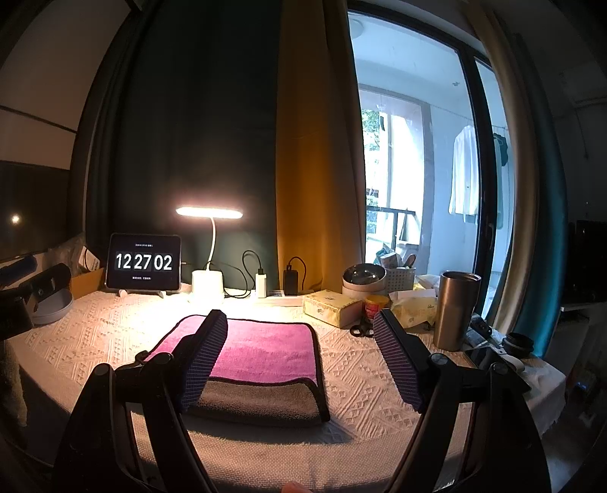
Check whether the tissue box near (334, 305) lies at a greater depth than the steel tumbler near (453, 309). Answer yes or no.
Yes

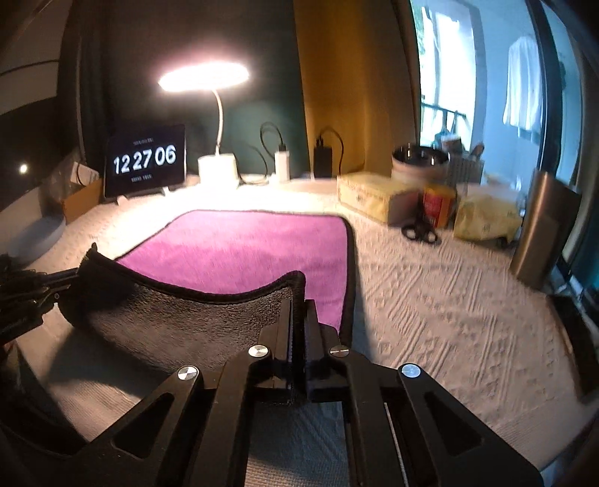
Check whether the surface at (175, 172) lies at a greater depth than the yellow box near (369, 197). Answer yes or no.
Yes

